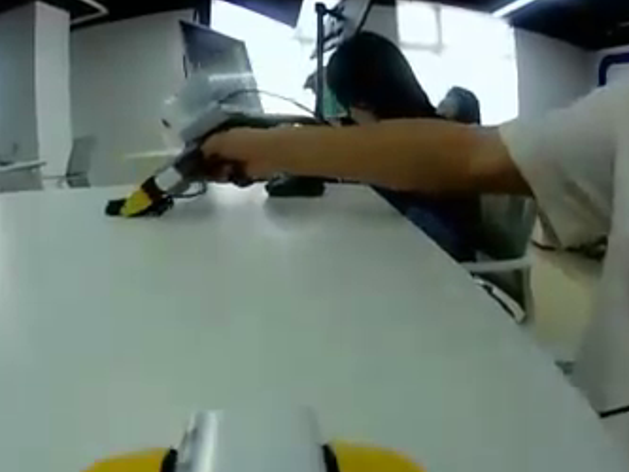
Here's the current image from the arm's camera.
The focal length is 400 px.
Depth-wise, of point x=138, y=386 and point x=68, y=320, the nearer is point x=138, y=386.
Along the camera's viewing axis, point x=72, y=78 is 428.3 cm out.
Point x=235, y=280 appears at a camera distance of 27.5 cm.
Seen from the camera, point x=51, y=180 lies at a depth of 334.1 cm.
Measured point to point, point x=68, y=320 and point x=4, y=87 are 455.0 cm apart.
